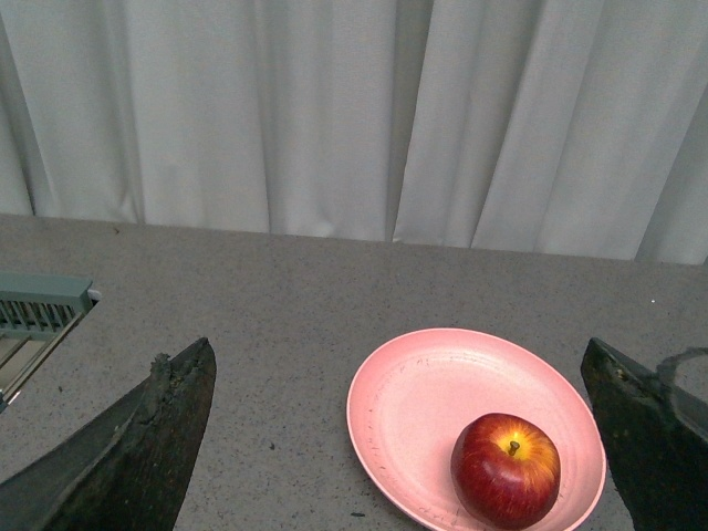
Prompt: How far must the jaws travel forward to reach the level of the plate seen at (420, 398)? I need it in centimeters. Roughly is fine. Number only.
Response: 24

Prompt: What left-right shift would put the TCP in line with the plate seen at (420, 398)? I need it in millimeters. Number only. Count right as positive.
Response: +57

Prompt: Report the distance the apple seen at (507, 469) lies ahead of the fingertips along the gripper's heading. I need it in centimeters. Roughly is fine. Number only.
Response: 11

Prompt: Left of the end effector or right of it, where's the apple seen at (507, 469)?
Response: right

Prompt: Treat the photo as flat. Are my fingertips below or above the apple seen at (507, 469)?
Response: above

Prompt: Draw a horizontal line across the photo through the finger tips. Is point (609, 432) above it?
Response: no

